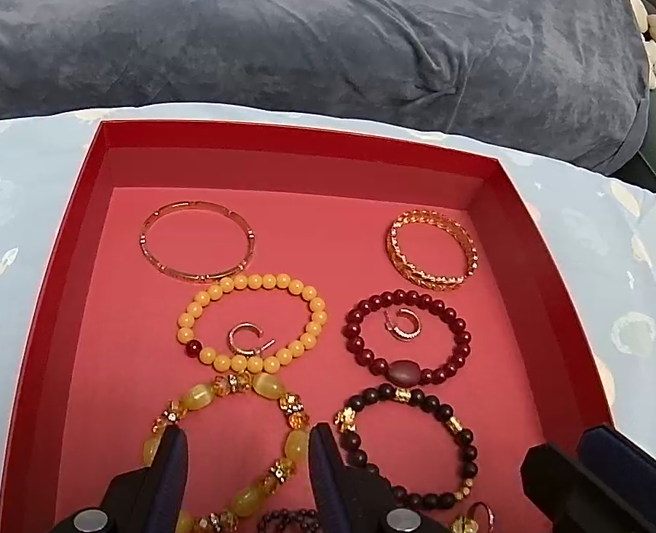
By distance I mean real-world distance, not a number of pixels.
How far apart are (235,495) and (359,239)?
0.517 ft

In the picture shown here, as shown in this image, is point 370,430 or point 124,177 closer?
point 370,430

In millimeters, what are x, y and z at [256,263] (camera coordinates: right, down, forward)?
(-37, -2, 232)

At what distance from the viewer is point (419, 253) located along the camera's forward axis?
264 mm

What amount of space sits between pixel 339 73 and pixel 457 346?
1.991 ft

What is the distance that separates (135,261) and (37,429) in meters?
0.107

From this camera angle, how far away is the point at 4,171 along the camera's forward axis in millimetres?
238

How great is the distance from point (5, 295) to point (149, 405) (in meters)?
0.100

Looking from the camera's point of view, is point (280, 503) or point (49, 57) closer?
point (280, 503)

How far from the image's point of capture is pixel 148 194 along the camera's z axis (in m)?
0.246

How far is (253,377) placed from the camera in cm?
18.8

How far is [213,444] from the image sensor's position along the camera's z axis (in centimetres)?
16.8

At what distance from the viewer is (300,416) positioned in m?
0.181

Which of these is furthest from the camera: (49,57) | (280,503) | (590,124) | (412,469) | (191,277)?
(590,124)

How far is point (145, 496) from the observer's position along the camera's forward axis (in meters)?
0.077

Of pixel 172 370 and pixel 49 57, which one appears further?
pixel 49 57

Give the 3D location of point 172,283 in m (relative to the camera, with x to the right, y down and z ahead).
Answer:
(-0.077, 0.008, 0.212)

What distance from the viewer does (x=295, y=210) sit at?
0.863 ft

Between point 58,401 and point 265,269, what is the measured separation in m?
0.121

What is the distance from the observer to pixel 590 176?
40.7 cm

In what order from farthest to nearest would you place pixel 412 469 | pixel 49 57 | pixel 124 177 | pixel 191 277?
pixel 49 57 > pixel 124 177 > pixel 191 277 > pixel 412 469

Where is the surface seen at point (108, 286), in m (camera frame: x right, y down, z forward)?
(-0.108, 0.008, 0.202)

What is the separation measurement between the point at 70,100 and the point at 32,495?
2.220ft
